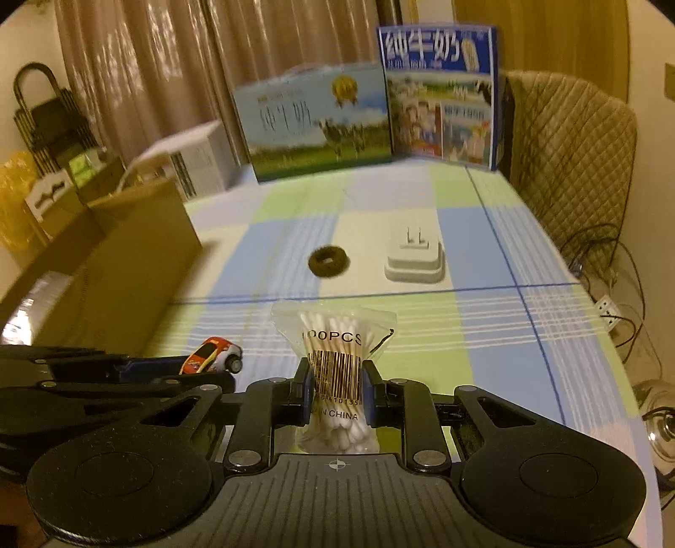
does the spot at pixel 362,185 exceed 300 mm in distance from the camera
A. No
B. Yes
B

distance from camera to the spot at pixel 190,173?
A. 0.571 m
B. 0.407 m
A

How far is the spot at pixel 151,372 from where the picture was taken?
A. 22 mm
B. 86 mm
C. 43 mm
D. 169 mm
D

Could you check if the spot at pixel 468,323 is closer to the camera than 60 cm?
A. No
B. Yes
B

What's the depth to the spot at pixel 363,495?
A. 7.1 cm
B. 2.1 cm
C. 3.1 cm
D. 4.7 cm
D

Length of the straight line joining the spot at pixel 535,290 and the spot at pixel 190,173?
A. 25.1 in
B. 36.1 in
A

